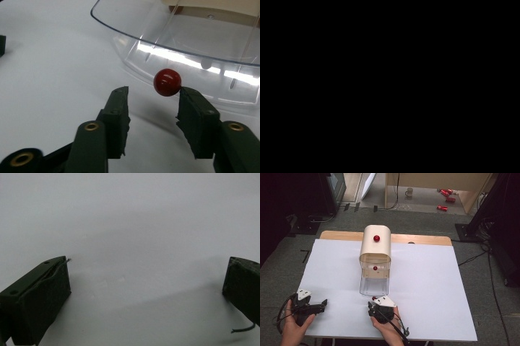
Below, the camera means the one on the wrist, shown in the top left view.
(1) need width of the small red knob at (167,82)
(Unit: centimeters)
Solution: Best guess: 1.7 centimeters.
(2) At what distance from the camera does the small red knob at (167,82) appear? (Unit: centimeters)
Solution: It's roughly 9.9 centimeters from the lens.
